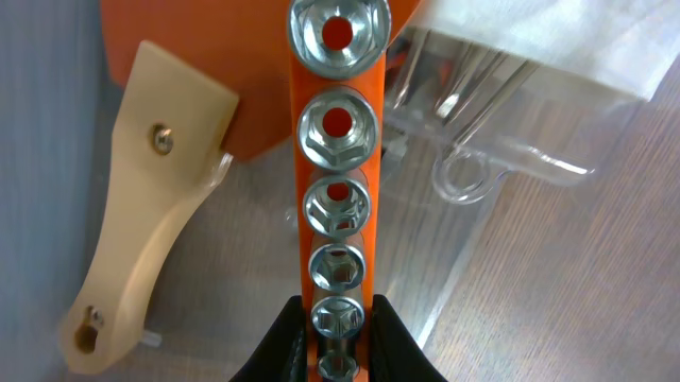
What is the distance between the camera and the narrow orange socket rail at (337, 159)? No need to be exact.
7 cm
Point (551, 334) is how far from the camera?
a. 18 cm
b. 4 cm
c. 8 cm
a.
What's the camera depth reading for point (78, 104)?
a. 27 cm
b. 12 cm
b.
